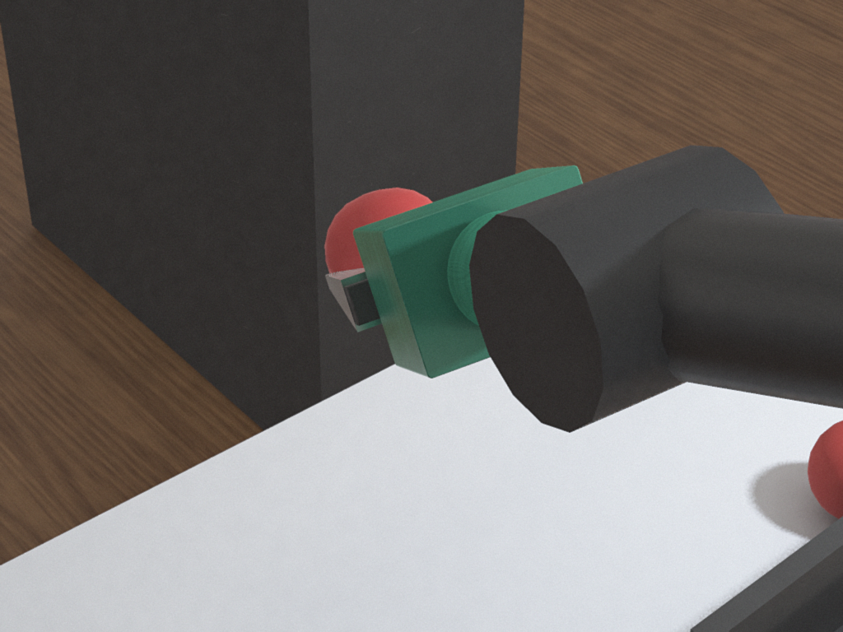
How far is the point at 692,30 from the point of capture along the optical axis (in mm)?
3087

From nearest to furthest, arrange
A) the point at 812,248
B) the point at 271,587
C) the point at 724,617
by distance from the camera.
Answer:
the point at 812,248 < the point at 724,617 < the point at 271,587

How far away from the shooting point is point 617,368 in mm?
466

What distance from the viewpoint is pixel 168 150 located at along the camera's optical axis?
2.10 metres

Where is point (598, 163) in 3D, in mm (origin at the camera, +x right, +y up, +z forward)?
(284, 246, 2728)

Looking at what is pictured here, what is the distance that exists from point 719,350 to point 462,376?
604mm

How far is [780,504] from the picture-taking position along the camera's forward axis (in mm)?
972

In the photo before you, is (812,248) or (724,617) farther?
(724,617)

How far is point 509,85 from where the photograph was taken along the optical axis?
6.505 feet

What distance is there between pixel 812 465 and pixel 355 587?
26.4cm

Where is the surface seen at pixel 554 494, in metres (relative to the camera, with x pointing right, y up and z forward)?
(0.077, -0.103, 0.976)

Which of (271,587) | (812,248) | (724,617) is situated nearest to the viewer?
(812,248)

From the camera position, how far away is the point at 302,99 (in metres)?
1.80

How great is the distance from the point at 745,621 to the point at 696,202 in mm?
376

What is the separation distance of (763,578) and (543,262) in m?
0.40

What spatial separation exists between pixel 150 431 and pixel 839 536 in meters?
1.47

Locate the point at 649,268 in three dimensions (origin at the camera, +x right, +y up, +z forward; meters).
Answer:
(0.063, 0.013, 0.467)

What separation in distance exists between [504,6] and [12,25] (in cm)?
77.8

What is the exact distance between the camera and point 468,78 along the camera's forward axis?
1.93 metres

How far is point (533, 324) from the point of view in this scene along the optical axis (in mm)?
488

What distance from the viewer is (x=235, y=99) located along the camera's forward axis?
6.278ft

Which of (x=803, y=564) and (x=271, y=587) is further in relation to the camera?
(x=271, y=587)
